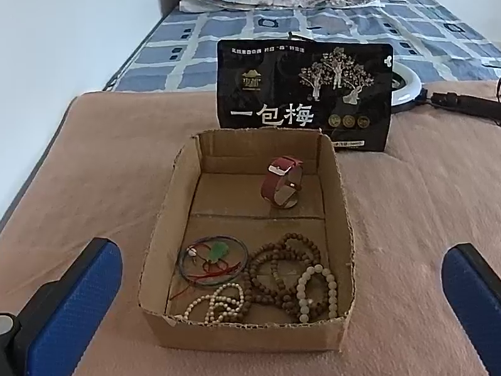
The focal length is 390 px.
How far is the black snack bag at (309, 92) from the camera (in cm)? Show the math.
Actual size ≈ 23.2 cm
Edges: (217, 87), (391, 98)
Size in pixels = √((391 - 217)² + (98 - 87)²) = 174 px
Distance = focal length × actual size / size in pixels = 390 × 23.2 / 174 = 52.0 cm
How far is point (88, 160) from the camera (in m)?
0.52
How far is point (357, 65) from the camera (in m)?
0.50
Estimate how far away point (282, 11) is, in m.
1.18
